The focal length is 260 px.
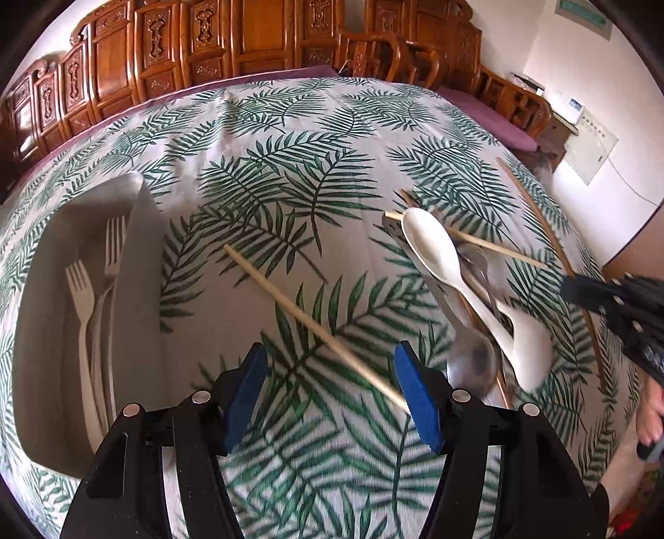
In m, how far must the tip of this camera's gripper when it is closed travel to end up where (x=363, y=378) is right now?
0.03

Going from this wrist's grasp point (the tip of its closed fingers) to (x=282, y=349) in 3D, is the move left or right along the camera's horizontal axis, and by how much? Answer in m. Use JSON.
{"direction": "left", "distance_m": 0.029}

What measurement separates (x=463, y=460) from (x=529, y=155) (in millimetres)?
1240

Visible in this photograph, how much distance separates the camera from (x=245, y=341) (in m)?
0.14

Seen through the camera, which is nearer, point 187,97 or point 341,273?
point 341,273

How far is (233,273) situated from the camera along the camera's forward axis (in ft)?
0.54

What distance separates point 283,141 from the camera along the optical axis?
25.8 cm

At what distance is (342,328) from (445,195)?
181 millimetres

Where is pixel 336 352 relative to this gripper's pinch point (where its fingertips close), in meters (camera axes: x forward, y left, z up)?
(0.015, -0.003, -0.006)

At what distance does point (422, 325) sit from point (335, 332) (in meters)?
0.06

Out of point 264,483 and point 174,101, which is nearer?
point 264,483

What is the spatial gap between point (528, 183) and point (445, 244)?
290 millimetres

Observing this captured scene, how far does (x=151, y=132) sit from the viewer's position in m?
0.27

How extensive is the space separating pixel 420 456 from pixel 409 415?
0.03 metres

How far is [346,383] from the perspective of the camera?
0.451 feet

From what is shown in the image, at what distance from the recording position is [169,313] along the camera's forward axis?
0.478 ft

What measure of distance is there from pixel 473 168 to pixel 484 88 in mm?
1274

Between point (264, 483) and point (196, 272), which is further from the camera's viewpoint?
point (196, 272)

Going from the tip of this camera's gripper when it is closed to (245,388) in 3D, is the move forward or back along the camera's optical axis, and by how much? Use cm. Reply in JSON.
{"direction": "back", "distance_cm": 4.5}

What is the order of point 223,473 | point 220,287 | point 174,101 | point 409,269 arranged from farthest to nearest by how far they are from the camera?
point 174,101, point 409,269, point 220,287, point 223,473

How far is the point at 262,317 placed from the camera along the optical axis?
15.3 cm

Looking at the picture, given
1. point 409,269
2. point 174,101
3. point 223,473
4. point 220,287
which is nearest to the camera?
point 223,473

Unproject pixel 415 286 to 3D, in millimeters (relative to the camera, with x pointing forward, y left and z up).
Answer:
(175, -60, -3)

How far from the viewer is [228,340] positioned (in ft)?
0.47

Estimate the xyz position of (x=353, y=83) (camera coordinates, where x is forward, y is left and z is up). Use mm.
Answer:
(412, -45, 416)

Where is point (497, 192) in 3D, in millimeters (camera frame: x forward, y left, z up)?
(260, -211, 115)

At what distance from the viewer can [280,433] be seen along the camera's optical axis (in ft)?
0.39
